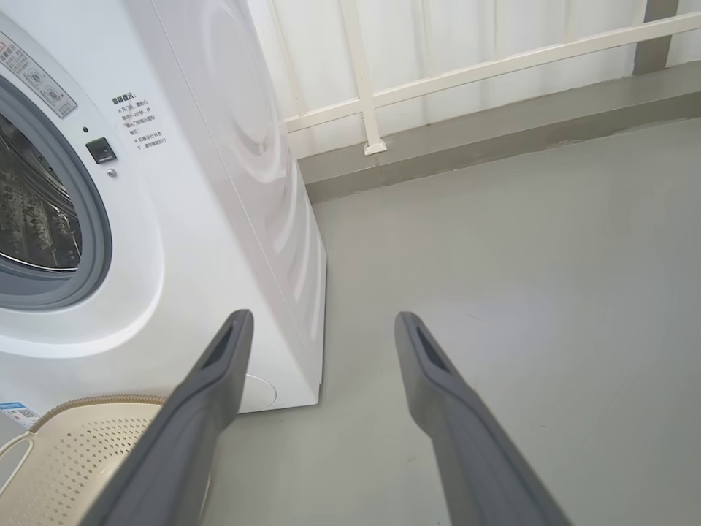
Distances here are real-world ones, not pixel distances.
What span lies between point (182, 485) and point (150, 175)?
0.332 metres

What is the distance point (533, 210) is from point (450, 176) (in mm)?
289

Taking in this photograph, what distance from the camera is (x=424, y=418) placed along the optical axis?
91 mm

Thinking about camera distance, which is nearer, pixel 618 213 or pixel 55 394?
pixel 55 394

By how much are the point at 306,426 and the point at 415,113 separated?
3.529 ft

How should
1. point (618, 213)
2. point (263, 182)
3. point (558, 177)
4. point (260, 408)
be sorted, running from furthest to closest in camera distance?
point (558, 177)
point (618, 213)
point (260, 408)
point (263, 182)

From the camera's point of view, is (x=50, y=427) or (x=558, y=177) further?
(x=558, y=177)

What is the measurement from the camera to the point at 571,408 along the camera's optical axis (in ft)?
1.642

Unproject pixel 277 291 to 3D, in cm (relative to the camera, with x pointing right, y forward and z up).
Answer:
(-9.4, 47.2, -3.7)

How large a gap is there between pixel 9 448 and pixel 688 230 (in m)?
1.179

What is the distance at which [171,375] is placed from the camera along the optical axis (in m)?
0.509

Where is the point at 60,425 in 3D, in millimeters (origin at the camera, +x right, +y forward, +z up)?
(-454, 520, -256)

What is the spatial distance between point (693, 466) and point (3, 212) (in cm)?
99.0

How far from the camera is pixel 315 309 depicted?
660 millimetres

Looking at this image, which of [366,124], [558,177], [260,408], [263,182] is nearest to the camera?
[263,182]

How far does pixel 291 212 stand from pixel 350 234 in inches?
14.44

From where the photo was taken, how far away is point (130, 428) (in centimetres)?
54.1

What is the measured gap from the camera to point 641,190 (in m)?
0.828

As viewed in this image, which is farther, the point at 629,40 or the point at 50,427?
the point at 629,40

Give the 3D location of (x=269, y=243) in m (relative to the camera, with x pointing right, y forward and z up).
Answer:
(-0.104, 0.465, 0.025)

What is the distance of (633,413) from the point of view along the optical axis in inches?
18.79

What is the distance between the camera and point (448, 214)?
932mm

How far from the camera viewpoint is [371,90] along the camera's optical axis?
108.0cm
